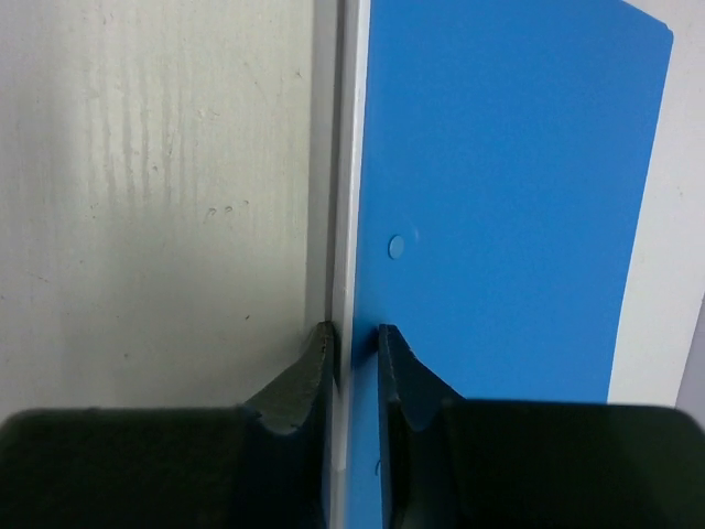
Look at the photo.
> What depth would a depth sensor at the camera report for pixel x=452, y=192 (meters)? Round it.
0.17 m
> What's the camera depth reading for the blue folder at x=496, y=198 (meters)? Round it.
0.19 m
> So how far away from us is pixel x=487, y=100 in this picture (meters)? Round it.
0.17 m
> Need depth of pixel x=425, y=152 from the camera. (in meters) Round it.
0.16 m
> Can you tell if pixel x=73, y=65 is closer to the camera than pixel x=449, y=171?
yes
